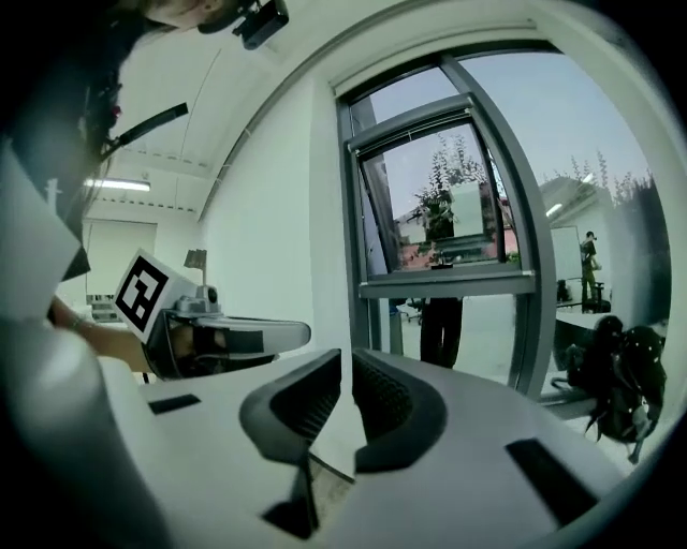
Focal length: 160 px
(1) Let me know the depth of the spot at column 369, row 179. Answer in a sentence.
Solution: The spot at column 369, row 179 appears at a camera distance of 33.1 inches.
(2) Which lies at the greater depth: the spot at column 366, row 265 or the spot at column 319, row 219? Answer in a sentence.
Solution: Of the spot at column 366, row 265 and the spot at column 319, row 219, the one sitting further away is the spot at column 366, row 265.
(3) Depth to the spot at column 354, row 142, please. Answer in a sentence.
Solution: From where the picture was taken, the spot at column 354, row 142 is about 31.3 inches away.
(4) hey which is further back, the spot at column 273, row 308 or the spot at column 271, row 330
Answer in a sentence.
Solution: Comparing the spot at column 273, row 308 with the spot at column 271, row 330, the object at greater depth is the spot at column 273, row 308.
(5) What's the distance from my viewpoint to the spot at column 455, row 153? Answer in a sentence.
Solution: Seen from the camera, the spot at column 455, row 153 lies at a depth of 21.6 inches.
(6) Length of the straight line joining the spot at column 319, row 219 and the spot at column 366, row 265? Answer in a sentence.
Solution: Measured in 3D, the distance from the spot at column 319, row 219 to the spot at column 366, row 265 is 12.3 inches.
